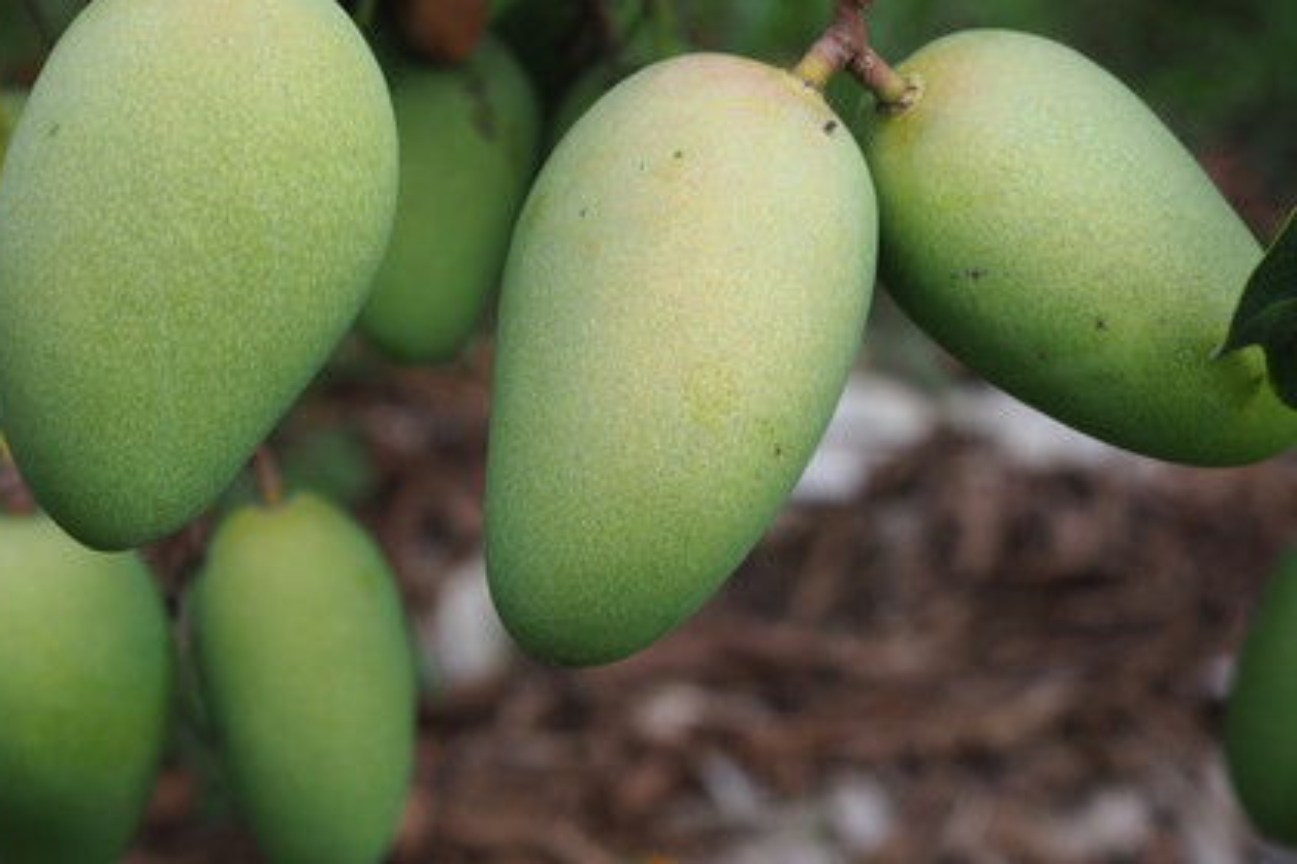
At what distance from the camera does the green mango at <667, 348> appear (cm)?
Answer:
It's about 50.1 cm away.
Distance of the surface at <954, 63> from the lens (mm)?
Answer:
The surface at <954, 63> sits about 548 mm away.
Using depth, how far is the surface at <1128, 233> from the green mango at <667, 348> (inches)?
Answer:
Estimated: 3.8 in.
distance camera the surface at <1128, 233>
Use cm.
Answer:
Around 53.1 cm.
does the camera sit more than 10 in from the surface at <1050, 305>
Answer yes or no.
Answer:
yes
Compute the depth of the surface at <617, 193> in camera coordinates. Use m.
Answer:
I'd estimate 0.516 m.
